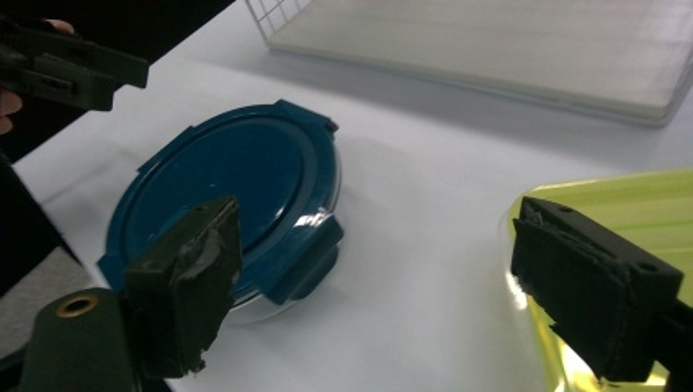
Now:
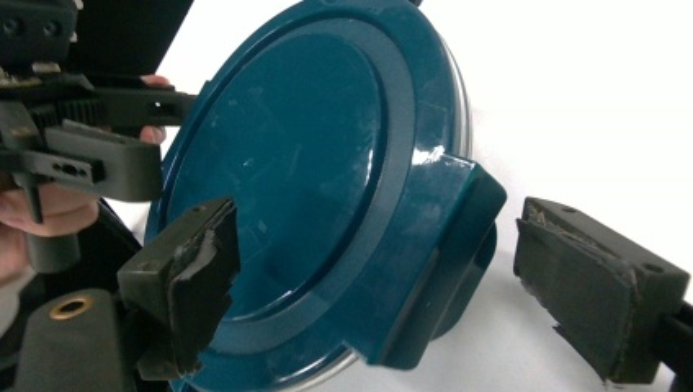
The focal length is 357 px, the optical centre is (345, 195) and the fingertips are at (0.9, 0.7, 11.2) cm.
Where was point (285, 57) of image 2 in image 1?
[246, 134]
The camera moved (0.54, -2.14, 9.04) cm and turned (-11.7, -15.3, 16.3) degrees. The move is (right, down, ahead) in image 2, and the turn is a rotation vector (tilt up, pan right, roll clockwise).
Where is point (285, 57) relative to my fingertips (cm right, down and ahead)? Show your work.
In image 1: (246, 134)
Lens distortion: small
Without the rotation = (246, 134) rotated by (11.7, 15.3, -16.3) degrees = (317, 78)
Parallax in x = 317 - 285 = 32 px
Pixels from centre = 317 - 345 = -28 px
Depth = (focal length * move right - pixels from centre * move ahead) / parallax = (357 * 0.54 - (-28) * 9.04) / 32 = (192.78 - (-253.12)) / 32 = 445.9 / 32 = 13.9 cm
Right of the camera = (x - centre x) * depth / focal length = (285 - 345) * 13.9 / 357 = -2.3 cm
Down from the camera = (y - centre y) * depth / focal length = (57 - 195) * 13.9 / 357 = -5.4 cm
Offset = (right, down, depth) - fingertips = (-2.3, -5.4, 13.9) - (0.9, 0.7, 11.2) = (-3.2, -6.1, 2.7) cm
Is that point where the fingertips would close? no
